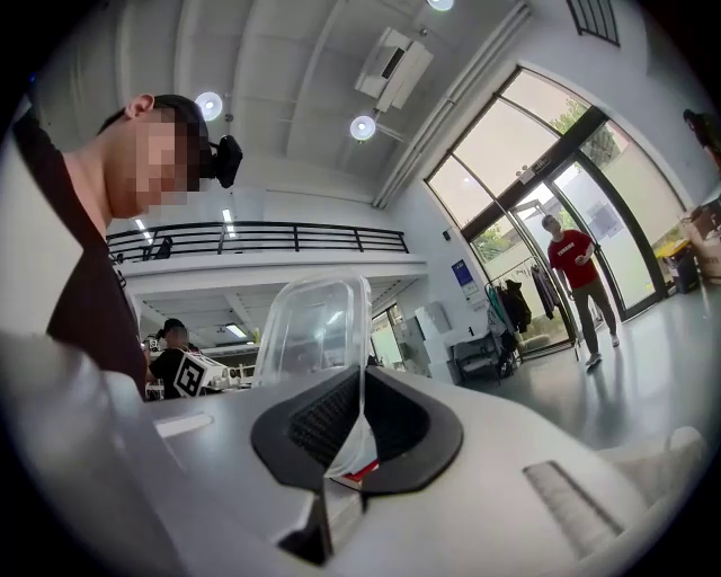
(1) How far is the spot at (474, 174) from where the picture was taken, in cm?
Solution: 262
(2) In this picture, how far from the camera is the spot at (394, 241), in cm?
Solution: 396
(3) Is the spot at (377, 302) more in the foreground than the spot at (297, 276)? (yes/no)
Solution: No.
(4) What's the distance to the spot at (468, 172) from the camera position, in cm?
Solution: 275
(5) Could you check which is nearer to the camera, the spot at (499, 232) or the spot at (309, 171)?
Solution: spot at (499, 232)
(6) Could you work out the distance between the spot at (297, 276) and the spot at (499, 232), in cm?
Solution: 339
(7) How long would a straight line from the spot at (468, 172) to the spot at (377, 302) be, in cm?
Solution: 407
